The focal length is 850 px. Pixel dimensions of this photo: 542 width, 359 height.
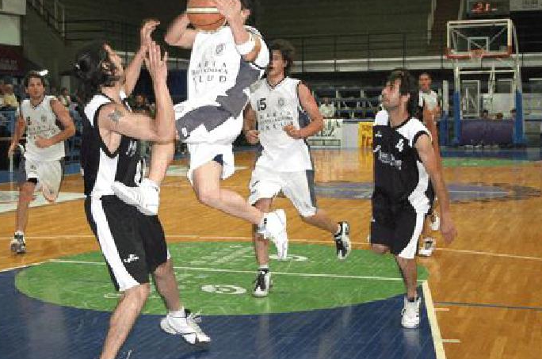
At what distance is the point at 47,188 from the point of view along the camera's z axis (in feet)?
30.4

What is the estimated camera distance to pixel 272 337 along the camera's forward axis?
5648 mm

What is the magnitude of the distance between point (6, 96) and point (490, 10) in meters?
18.7

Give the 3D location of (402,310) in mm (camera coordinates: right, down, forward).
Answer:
(965, 963, 6264)

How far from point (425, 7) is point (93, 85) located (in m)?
30.6

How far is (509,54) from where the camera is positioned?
1005 inches

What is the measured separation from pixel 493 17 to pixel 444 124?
655 cm

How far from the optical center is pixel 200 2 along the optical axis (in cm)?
553

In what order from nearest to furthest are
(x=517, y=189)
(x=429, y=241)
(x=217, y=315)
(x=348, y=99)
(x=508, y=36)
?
(x=217, y=315) < (x=429, y=241) < (x=517, y=189) < (x=508, y=36) < (x=348, y=99)

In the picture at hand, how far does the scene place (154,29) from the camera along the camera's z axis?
15.2 feet

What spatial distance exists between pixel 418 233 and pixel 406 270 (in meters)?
0.28

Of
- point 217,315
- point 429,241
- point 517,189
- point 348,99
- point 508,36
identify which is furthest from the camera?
point 348,99

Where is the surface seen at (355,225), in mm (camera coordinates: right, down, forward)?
(1088, 593, 10959)

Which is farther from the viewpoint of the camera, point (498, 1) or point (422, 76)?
point (498, 1)

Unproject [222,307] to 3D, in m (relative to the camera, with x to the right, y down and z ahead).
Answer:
(-0.37, 0.98, 6.46)

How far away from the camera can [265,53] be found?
5.75 m

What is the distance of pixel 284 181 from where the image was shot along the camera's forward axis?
730 centimetres

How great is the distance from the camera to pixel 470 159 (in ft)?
73.6

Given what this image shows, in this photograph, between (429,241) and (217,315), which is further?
(429,241)

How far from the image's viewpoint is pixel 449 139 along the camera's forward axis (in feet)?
97.0

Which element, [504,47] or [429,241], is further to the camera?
[504,47]

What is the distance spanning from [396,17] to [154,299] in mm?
28564

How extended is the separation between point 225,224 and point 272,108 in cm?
414
